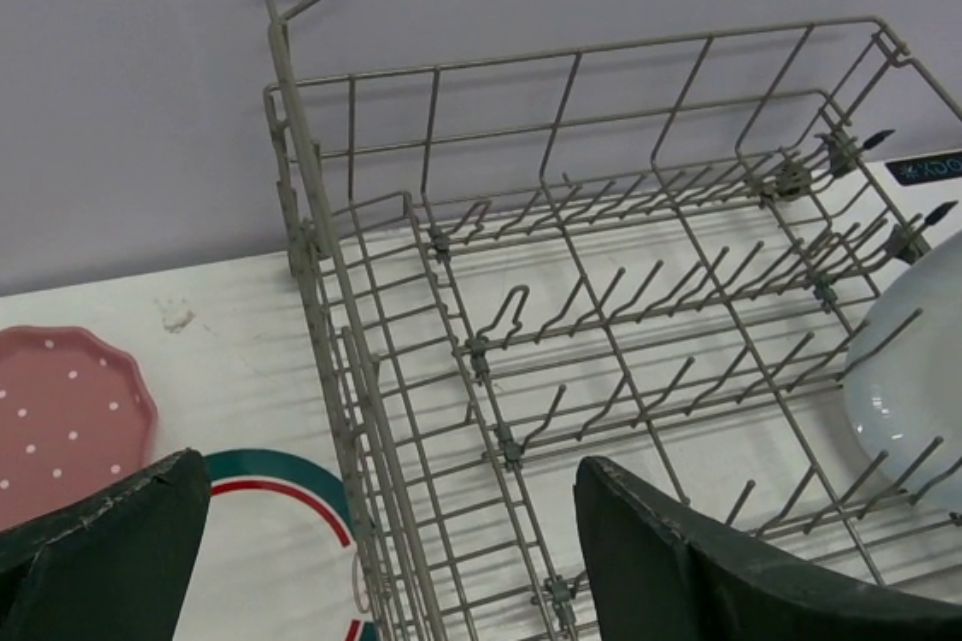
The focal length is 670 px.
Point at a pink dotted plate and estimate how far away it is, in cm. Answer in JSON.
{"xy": [28, 419], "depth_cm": 48.9}
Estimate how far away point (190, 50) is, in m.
0.411
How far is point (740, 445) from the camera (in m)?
0.515
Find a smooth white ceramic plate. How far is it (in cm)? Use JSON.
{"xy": [909, 394], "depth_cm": 46.8}
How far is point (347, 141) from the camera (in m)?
0.502
